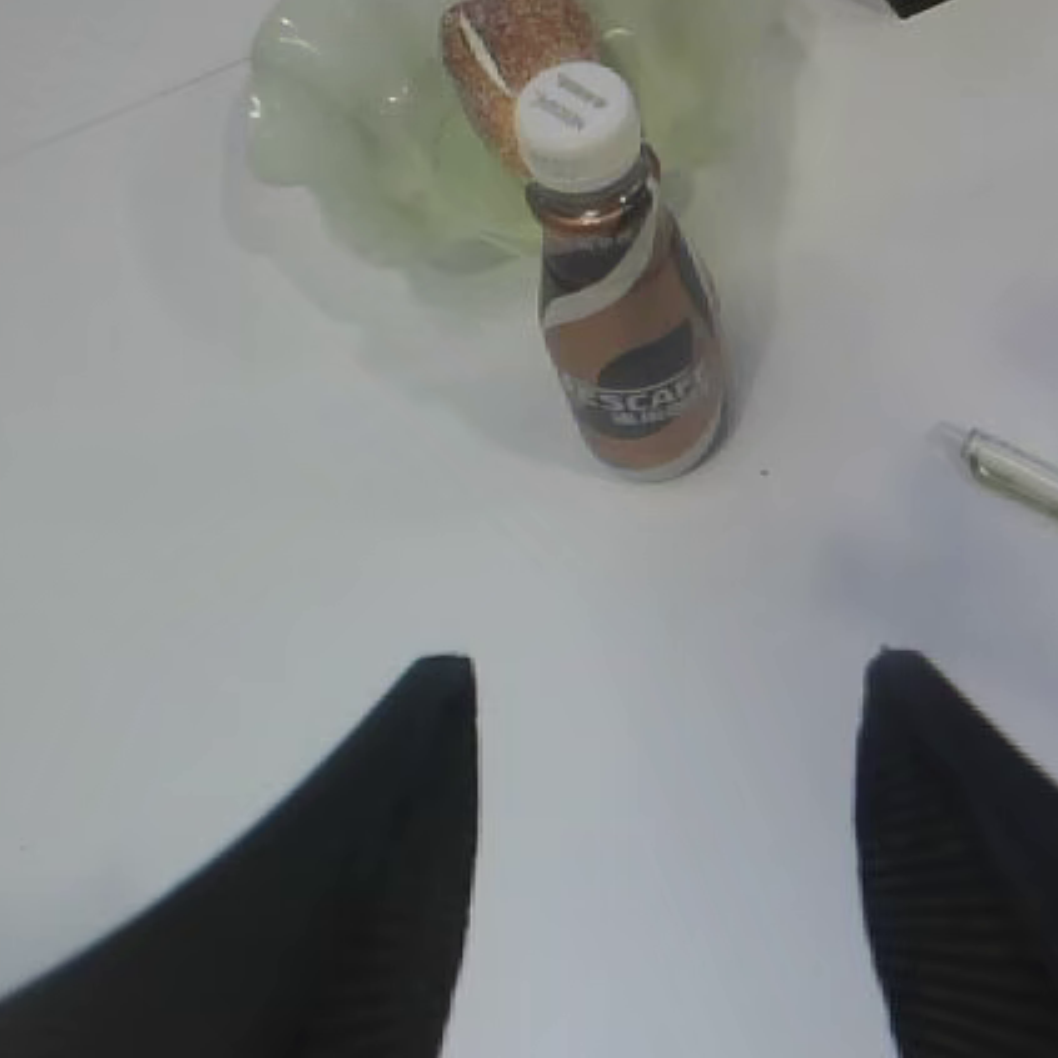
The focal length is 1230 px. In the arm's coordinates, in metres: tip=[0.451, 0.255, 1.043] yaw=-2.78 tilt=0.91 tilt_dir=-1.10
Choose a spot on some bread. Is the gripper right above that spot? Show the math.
Bread: pixel (526, 21)
Spot straight below the gripper: (774, 1013)
Gap right in the image ≈ -0.079 m
Gap up in the image ≈ 0.341 m
Image right, in the arm's axes = (cos(yaw), sin(yaw)) = (cos(-2.78), sin(-2.78)) = (-0.935, -0.354)
Image up, in the arm's axes = (-sin(yaw), cos(yaw)) = (0.354, -0.935)
Move = gap right · image right + gap up · image up = -0.079 · (-0.935, -0.354) + 0.341 · (0.354, -0.935) = (0.195, -0.291) m
Target = tip + move = (0.451, 0.255) + (0.195, -0.291) = (0.646, -0.036) m
Distance to move = √(0.195² + (-0.291)²) = 0.350 m
Lined up (within 0.02 m)? 0.350 ≥ 0.02, so no
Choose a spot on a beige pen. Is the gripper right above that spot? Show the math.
Beige pen: pixel (999, 463)
Spot straight below the gripper: (774, 1013)
Gap right in the image ≈ 0.083 m
Gap up in the image ≈ 0.166 m
Image right, in the arm's axes = (cos(yaw), sin(yaw)) = (cos(-2.78), sin(-2.78)) = (-0.935, -0.354)
Image up, in the arm's axes = (-sin(yaw), cos(yaw)) = (0.354, -0.935)
Move = gap right · image right + gap up · image up = 0.083 · (-0.935, -0.354) + 0.166 · (0.354, -0.935) = (-0.019, -0.185) m
Target = tip + move = (0.451, 0.255) + (-0.019, -0.185) = (0.432, 0.070) m
Distance to move = √((-0.019)² + (-0.185)²) = 0.186 m
Lined up (within 0.02 m)? 0.186 ≥ 0.02, so no
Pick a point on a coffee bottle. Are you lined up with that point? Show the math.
Coffee bottle: pixel (626, 293)
Spot straight below the gripper: (774, 1013)
Gap right in the image ≈ -0.030 m
Gap up in the image ≈ 0.177 m
Image right, in the arm's axes = (cos(yaw), sin(yaw)) = (cos(-2.78), sin(-2.78)) = (-0.935, -0.354)
Image up, in the arm's axes = (-sin(yaw), cos(yaw)) = (0.354, -0.935)
Move = gap right · image right + gap up · image up = -0.030 · (-0.935, -0.354) + 0.177 · (0.354, -0.935) = (0.091, -0.155) m
Target = tip + move = (0.451, 0.255) + (0.091, -0.155) = (0.542, 0.100) m
Distance to move = √(0.091² + (-0.155)²) = 0.180 m
Lined up (within 0.02 m)? 0.180 ≥ 0.02, so no
